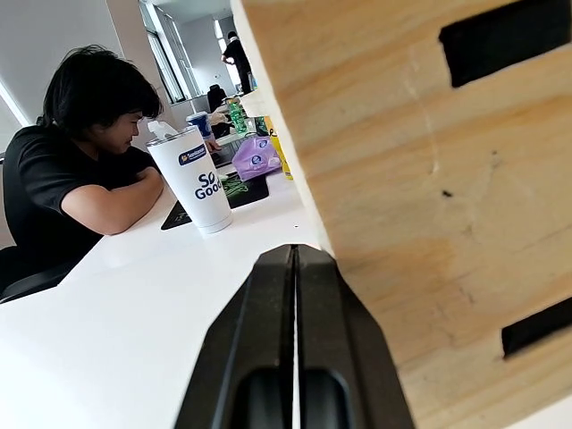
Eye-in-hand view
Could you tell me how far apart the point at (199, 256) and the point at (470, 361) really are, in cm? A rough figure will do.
Around 39 centimeters, point to point.
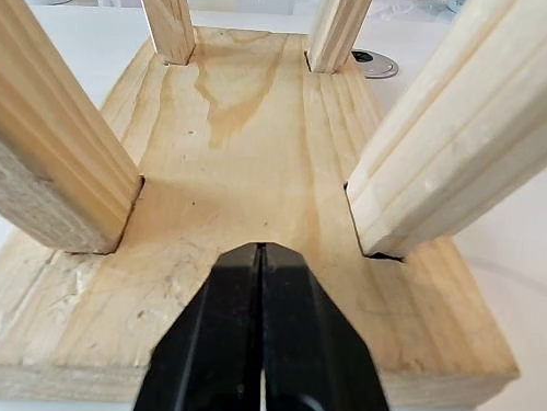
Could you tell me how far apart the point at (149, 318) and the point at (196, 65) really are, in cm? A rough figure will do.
Around 18 centimeters, point to point.
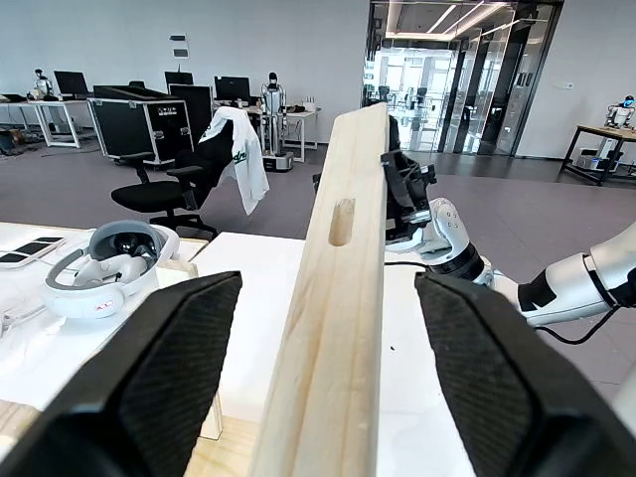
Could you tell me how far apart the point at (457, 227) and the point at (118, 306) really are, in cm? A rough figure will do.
Around 60 centimeters, point to point.
